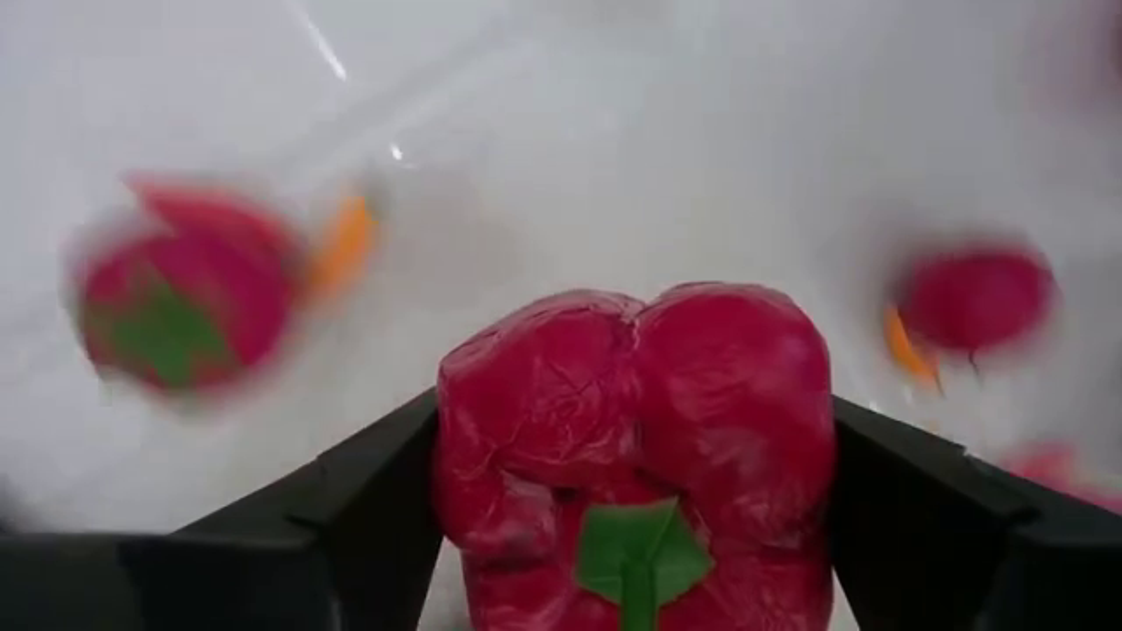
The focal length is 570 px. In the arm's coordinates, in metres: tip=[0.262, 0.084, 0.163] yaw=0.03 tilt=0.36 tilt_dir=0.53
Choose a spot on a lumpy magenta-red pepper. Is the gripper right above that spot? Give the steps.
Lumpy magenta-red pepper: pixel (635, 437)
Going straight down, the gripper lands at: (618, 420)
Offset right in the image ~ -0.011 m (measured in the arm's xy plane; from this camera angle, the point appears right of the landing spot)
Offset up in the image ~ 0.009 m (measured in the arm's xy plane; from this camera angle, the point appears below the landing spot)
Image right, in the arm's axes = (cos(yaw), sin(yaw)) = (cos(0.03), sin(0.03)) = (1.000, 0.030)
Image up, in the arm's axes = (-sin(yaw), cos(yaw)) = (-0.030, 1.000)
Move = offset right * image right + offset up * image up = -0.011 * (1.000, 0.030) + 0.009 * (-0.030, 1.000) = (-0.011, 0.009) m
Target = tip + move = (0.262, 0.084) + (-0.011, 0.009) = (0.251, 0.093) m
Distance to move = sqrt((-0.011)**2 + 0.009**2) = 0.014 m
Lined up (within 0.02 m)? 0.014 < 0.02, so yes
